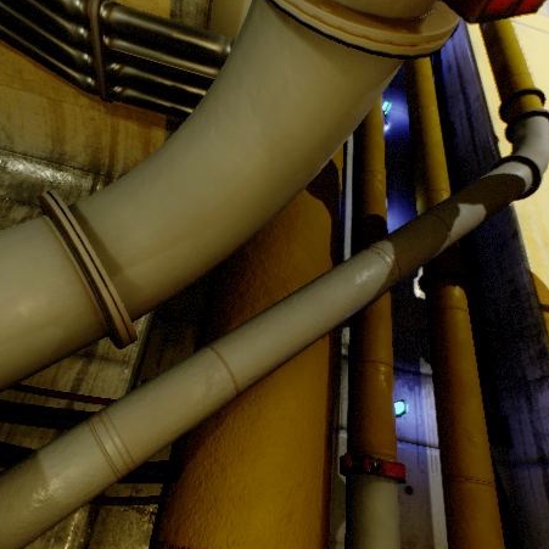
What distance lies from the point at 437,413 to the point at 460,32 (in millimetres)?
4397

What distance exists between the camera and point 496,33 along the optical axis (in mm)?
3811

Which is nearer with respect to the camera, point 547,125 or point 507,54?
point 547,125

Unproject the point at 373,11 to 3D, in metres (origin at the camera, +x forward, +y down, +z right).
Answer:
(0.99, -0.65, 0.24)

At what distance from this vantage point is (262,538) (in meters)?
1.39

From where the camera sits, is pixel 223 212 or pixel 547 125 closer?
pixel 223 212

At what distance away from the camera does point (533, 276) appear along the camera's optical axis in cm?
285

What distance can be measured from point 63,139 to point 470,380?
8.76 ft

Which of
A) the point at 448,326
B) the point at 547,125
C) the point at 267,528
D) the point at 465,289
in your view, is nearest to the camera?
the point at 267,528

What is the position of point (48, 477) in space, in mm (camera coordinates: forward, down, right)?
(1187, 651, -727)

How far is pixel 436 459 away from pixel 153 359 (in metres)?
1.84

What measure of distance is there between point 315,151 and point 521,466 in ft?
7.98

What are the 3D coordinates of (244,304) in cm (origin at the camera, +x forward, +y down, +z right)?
(190, 15, -16)

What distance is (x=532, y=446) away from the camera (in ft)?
8.16

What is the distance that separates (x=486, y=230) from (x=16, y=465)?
3519mm

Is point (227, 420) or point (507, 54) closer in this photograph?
point (227, 420)

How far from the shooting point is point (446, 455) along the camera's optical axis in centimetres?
218

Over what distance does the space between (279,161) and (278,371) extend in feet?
2.96

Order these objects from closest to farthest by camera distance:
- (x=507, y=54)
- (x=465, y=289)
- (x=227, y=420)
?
1. (x=227, y=420)
2. (x=465, y=289)
3. (x=507, y=54)

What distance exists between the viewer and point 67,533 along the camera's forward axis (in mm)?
1439

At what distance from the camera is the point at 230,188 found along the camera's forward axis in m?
1.32

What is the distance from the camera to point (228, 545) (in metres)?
1.37

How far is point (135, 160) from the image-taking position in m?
2.15
